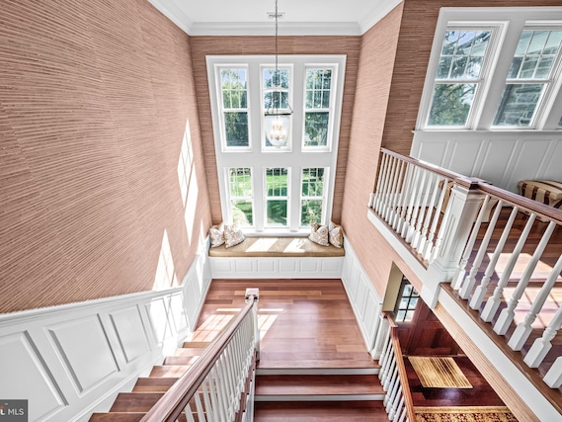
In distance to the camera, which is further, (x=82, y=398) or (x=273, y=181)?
(x=273, y=181)

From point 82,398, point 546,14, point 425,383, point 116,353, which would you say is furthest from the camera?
point 425,383

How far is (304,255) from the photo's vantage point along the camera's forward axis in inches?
183

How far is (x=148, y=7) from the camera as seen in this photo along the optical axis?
240 cm

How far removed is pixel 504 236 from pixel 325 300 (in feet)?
11.0

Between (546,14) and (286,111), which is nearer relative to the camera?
(546,14)

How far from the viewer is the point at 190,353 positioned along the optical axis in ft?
8.85

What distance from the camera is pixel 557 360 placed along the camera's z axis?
1104 mm

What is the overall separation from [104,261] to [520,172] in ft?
15.6

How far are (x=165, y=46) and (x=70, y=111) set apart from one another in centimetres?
189

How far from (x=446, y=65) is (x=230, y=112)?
3.15 meters

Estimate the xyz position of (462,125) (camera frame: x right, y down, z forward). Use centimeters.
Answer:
(231, -110, 308)

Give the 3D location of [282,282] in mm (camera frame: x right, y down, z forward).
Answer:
(32, 1431, 4784)

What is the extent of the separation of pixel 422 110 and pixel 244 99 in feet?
9.01

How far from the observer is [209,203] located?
4.79 metres

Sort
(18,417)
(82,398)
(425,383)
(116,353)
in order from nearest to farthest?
(18,417)
(82,398)
(116,353)
(425,383)

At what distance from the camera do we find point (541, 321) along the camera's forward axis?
1543 mm

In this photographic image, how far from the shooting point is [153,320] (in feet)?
7.60

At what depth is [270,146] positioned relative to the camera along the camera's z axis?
448 centimetres

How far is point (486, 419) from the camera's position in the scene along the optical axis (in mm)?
3441

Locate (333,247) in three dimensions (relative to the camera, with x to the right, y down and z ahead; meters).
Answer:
(1.04, 0.73, 4.77)

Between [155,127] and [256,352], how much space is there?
9.69 feet

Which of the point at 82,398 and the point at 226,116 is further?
the point at 226,116
